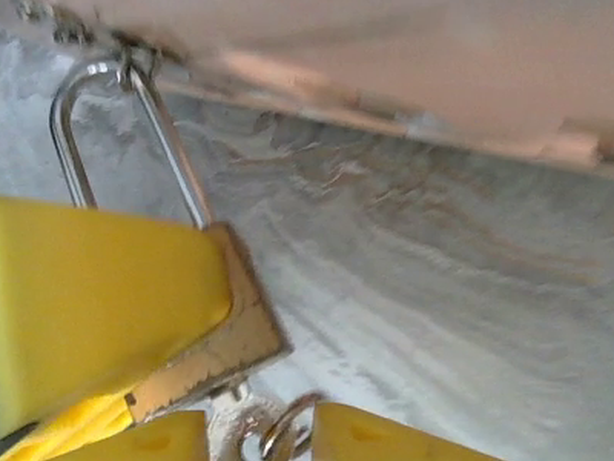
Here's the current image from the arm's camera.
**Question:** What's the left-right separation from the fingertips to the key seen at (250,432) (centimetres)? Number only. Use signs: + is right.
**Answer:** -0.2

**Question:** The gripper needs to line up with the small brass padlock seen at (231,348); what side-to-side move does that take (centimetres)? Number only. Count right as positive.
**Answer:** -0.5

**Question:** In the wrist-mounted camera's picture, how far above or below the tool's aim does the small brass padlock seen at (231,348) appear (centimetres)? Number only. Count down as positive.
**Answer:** -0.9

